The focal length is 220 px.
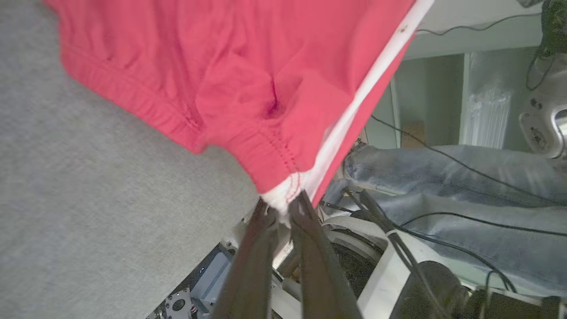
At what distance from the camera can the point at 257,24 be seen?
0.14 metres

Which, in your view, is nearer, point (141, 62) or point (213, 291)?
point (141, 62)

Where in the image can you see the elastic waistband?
(133,95)

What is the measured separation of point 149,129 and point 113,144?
0.99 inches

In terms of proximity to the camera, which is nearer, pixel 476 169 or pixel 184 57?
pixel 184 57

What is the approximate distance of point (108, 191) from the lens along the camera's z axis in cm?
14.8

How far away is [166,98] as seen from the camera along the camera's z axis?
130 millimetres

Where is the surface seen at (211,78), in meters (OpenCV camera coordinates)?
(-0.045, -0.057, 0.134)

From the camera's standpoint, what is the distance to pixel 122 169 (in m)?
0.15

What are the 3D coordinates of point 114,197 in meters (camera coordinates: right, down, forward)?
(-0.121, 0.021, 0.152)

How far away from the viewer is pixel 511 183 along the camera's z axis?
0.49 metres

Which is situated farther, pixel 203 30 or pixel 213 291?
pixel 213 291

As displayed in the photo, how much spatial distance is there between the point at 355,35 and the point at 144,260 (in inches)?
9.47

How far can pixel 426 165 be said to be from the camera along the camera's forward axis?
676 mm

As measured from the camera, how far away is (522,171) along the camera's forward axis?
470 millimetres

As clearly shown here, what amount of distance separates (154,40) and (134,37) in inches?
0.40

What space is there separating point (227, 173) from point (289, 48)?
0.13 meters

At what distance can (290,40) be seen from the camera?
0.14m
